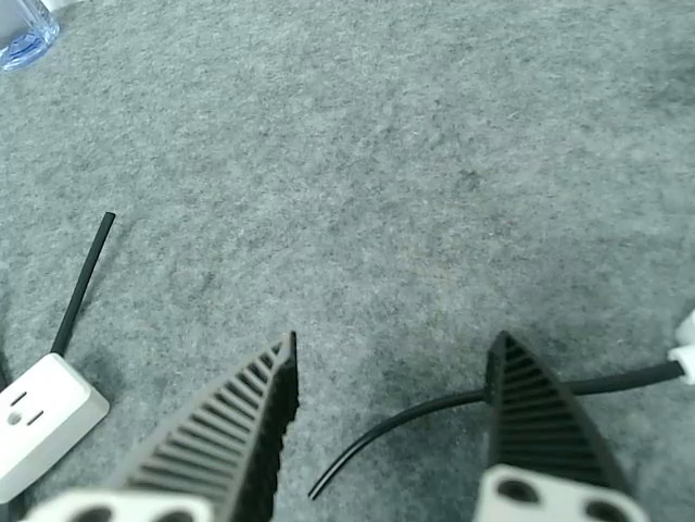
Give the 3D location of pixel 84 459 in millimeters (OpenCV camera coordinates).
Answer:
(-102, 77, 192)

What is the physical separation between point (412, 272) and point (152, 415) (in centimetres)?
11.9

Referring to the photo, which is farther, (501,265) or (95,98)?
(95,98)

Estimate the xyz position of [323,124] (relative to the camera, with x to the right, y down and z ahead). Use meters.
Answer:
(-0.012, -0.074, 0.261)

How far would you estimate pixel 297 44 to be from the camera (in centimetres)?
30.4

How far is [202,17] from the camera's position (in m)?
0.341

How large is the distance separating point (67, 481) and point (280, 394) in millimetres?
137

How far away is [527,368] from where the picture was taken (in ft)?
0.351

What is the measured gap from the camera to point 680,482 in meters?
0.148

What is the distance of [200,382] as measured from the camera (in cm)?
19.9

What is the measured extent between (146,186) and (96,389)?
0.363 feet

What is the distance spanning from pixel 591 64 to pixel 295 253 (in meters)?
0.173

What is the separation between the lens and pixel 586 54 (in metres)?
0.247

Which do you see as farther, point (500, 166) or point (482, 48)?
point (482, 48)

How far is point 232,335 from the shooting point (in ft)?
0.678

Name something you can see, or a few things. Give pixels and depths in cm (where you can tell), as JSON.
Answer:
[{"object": "black cord", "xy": [412, 414]}, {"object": "edge socket", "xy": [38, 418], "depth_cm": 18.0}]

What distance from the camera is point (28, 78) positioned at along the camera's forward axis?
346mm

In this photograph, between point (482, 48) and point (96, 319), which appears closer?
point (96, 319)
